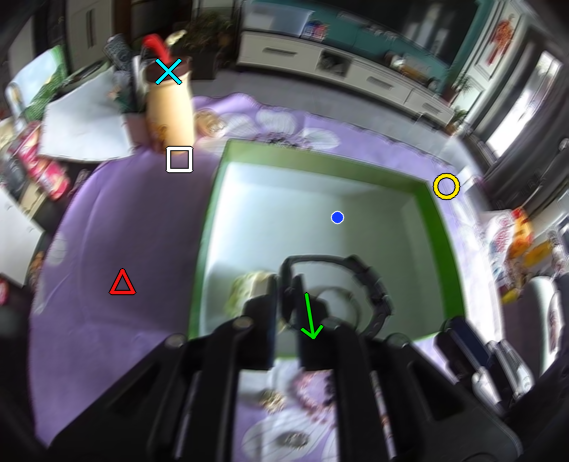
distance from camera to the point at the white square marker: 28 centimetres
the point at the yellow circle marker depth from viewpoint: 41 centimetres
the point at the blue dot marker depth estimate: 28 centimetres
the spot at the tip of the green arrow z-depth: 7 centimetres
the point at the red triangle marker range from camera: 18 centimetres
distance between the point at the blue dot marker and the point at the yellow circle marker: 35 centimetres
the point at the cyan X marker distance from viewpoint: 18 centimetres
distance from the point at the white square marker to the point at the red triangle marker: 19 centimetres
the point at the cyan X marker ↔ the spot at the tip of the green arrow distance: 29 centimetres
